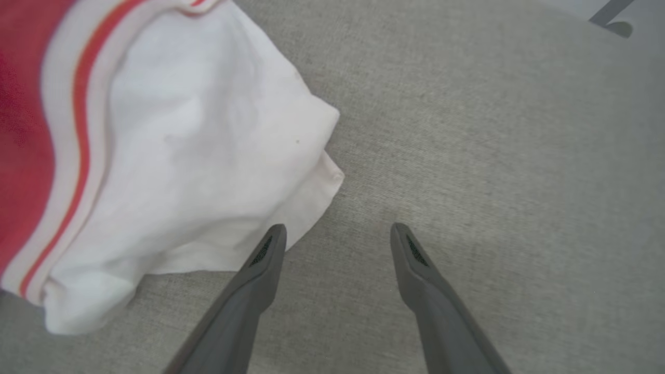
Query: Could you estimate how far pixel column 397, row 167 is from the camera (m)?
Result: Around 0.139 m.
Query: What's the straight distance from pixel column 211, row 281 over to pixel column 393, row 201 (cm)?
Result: Around 9.6 cm.
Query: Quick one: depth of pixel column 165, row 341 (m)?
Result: Around 0.113 m.
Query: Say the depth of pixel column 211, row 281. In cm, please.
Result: Around 11.8 cm.
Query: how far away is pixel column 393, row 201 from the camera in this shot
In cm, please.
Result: Around 13.4 cm.
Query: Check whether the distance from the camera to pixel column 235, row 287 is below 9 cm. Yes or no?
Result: Yes.
